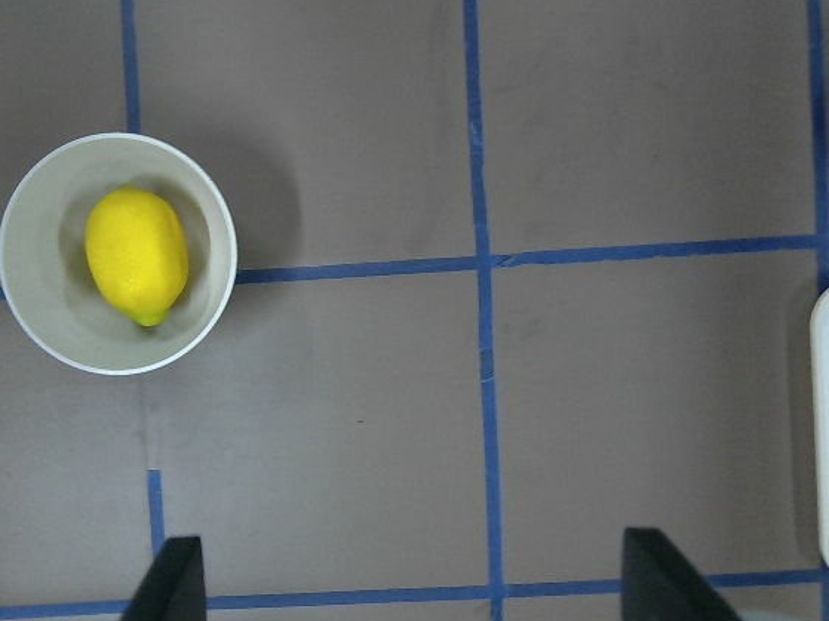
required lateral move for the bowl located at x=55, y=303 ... left
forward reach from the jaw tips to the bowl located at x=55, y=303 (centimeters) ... 31.0
